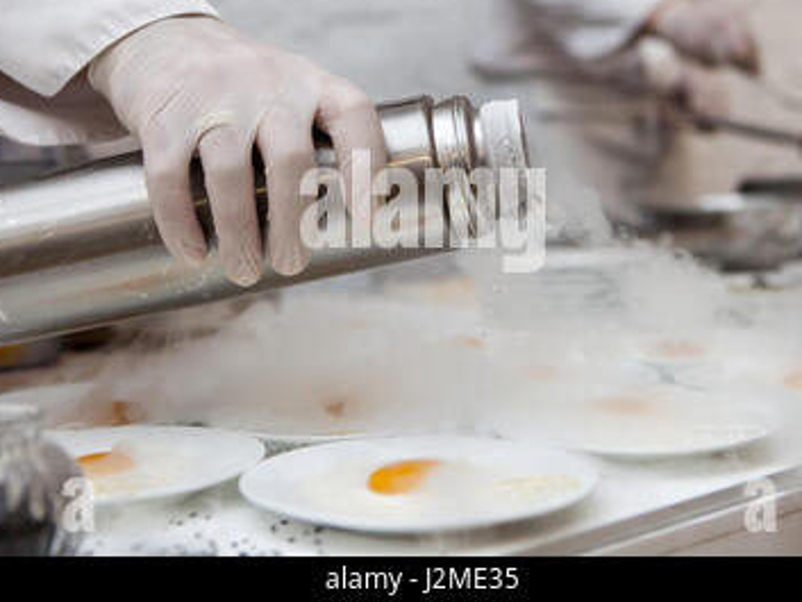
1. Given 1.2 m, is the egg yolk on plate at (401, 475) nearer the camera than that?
yes
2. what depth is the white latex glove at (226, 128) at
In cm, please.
about 69.9 cm
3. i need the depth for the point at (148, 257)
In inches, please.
about 29.7 in
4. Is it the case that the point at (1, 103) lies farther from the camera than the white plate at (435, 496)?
yes
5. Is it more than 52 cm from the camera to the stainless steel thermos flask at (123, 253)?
yes
